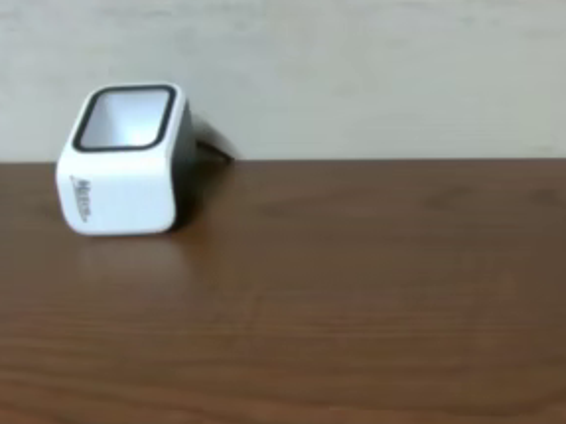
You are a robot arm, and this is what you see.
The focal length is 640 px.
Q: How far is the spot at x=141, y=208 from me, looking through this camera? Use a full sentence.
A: The estimated depth of the spot at x=141, y=208 from the camera is 51.3 cm.
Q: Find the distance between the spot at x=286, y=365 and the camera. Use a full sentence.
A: From the lens, the spot at x=286, y=365 is about 36.9 cm away.
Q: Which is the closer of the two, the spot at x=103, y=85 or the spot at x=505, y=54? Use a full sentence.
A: Looking at the spot at x=103, y=85 and the spot at x=505, y=54, what sits nearer the lens is the spot at x=505, y=54.
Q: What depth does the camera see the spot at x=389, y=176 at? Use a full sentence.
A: From where the picture was taken, the spot at x=389, y=176 is about 58.6 cm away.
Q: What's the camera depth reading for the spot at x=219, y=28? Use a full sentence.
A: The spot at x=219, y=28 lies at roughly 58.6 cm from the camera.
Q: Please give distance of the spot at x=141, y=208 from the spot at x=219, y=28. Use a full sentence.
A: Measured point to point, the spot at x=141, y=208 and the spot at x=219, y=28 are 18.1 cm apart.
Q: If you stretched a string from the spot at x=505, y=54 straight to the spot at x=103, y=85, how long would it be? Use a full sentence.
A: A string stretched from the spot at x=505, y=54 to the spot at x=103, y=85 would measure 36.9 cm.
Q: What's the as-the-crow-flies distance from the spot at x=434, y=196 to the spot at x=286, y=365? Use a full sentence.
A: As the crow flies, the spot at x=434, y=196 to the spot at x=286, y=365 is 23.6 cm.
